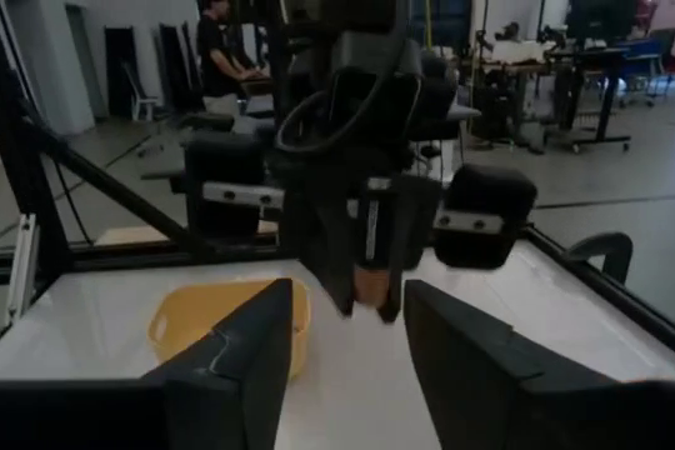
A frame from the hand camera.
Tell me the sideways offset of the battery at column 373, row 256 relative to the end effector. Reply in plain English.
It comes to 1.3 cm right.
Would a 8 cm advance of the TCP along its approach vector fall short of the battery at column 373, row 256?
no
